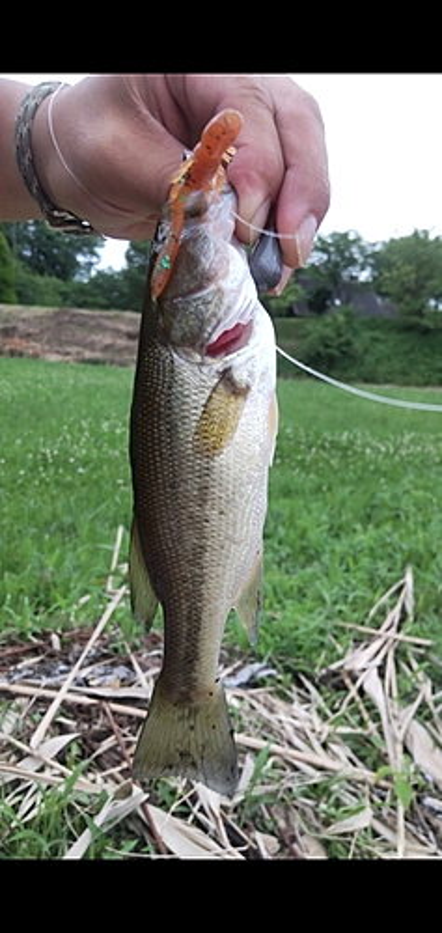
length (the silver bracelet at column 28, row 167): 7 centimeters
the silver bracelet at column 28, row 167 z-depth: 61 centimeters
